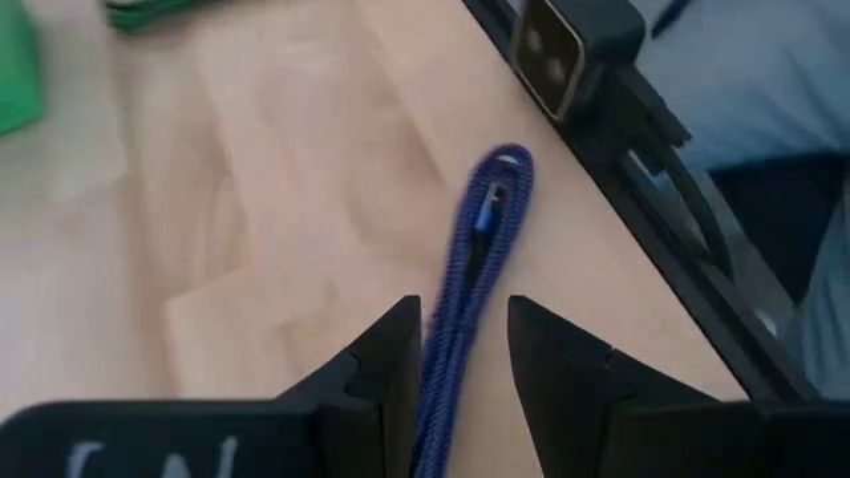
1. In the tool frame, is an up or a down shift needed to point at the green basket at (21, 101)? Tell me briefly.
It's up in the gripper's frame.
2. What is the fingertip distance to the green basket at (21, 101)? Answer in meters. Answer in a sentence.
Distance from the claw tips to the green basket at (21, 101) is estimated at 0.284 meters.
